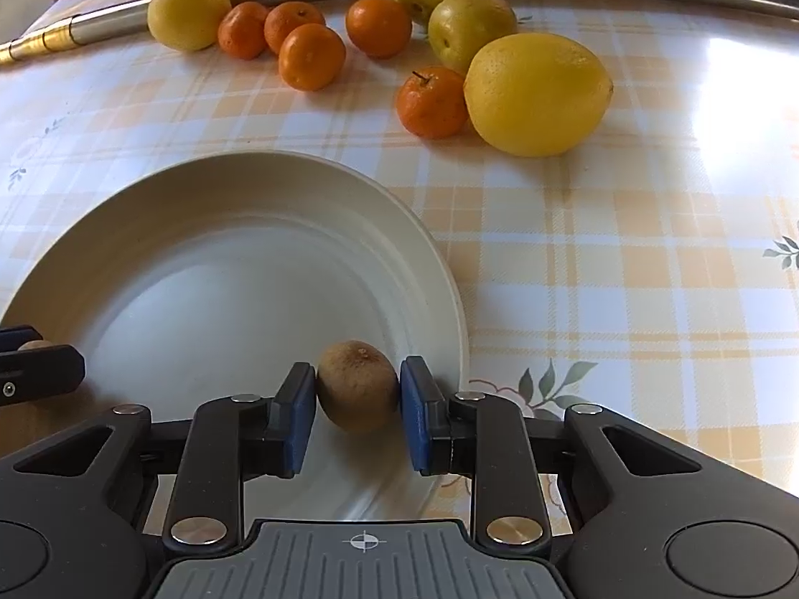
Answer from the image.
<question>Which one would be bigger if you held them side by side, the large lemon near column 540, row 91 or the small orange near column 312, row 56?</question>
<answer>the large lemon</answer>
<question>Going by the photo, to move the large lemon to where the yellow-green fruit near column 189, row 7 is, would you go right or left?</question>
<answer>left</answer>
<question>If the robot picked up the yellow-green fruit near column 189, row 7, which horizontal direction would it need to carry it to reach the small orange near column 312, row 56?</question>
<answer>right</answer>
